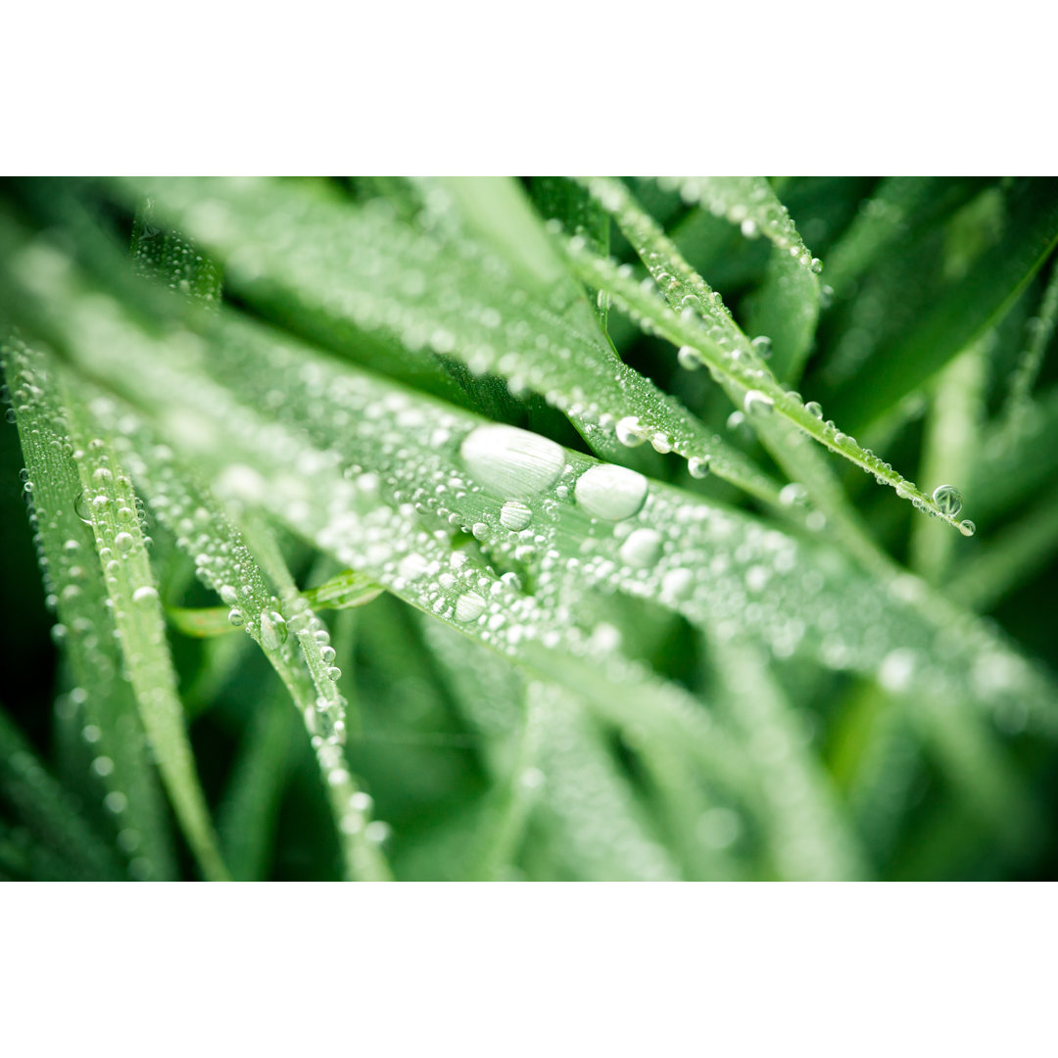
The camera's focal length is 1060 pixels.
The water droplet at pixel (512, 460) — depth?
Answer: 0.05 meters.
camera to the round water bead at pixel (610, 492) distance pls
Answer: 0.06 meters.
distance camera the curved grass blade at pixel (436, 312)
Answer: 0.05 meters.
